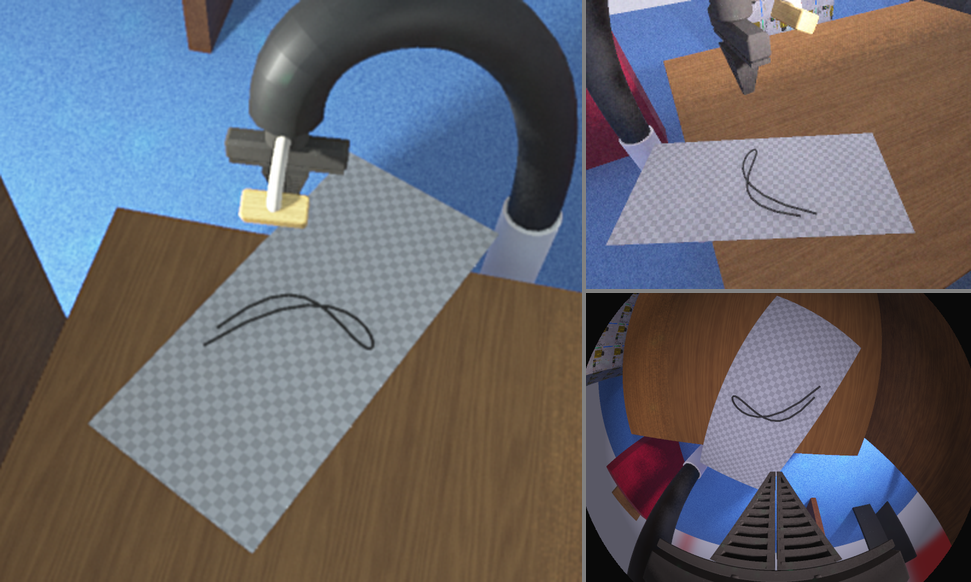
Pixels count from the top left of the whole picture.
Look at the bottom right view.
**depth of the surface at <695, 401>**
32 cm

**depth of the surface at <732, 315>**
21 cm

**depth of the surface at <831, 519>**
181 cm

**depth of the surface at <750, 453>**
40 cm

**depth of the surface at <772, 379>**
30 cm

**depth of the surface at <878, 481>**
142 cm

